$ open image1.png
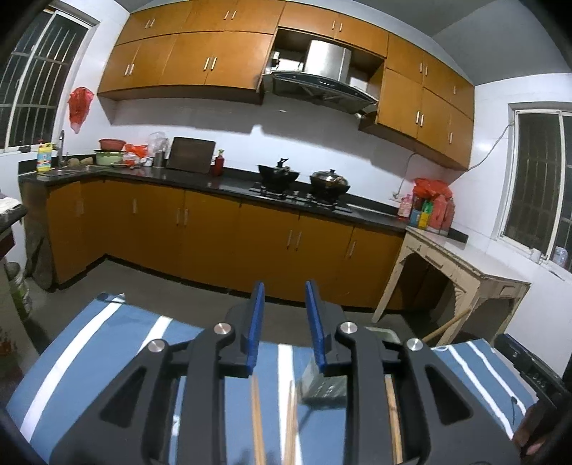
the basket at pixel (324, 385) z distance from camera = 0.3 metres.
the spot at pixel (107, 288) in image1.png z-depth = 1.2 metres.
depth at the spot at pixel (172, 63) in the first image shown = 1.2 metres.
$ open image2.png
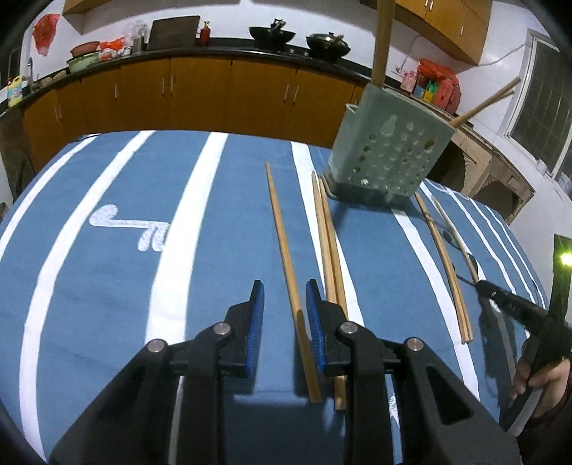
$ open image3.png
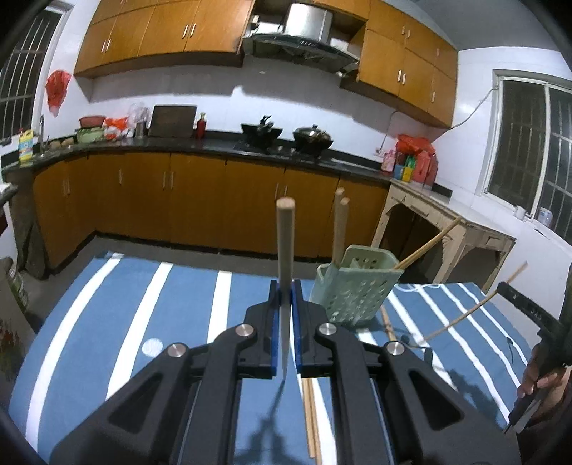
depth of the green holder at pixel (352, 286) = 0.3 metres.
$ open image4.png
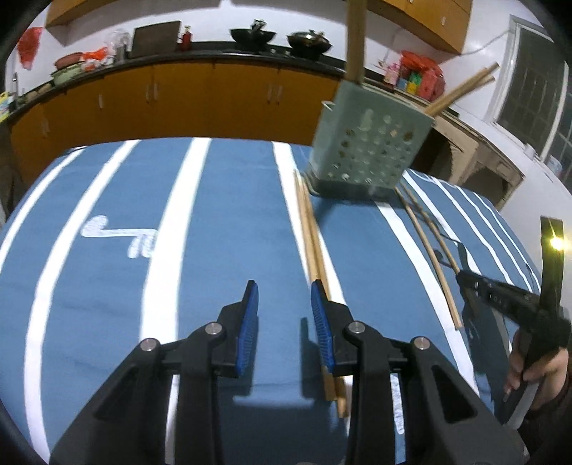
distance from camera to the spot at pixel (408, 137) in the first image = 1.5 metres.
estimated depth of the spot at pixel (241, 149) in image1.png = 1.8 metres.
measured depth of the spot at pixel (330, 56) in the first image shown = 1.3 metres.
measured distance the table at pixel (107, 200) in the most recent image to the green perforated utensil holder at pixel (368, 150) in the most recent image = 0.3 metres.
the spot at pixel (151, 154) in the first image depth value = 1.7 metres.
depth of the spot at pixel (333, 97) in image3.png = 1.7 metres.
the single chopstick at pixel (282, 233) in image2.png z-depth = 0.2 metres.
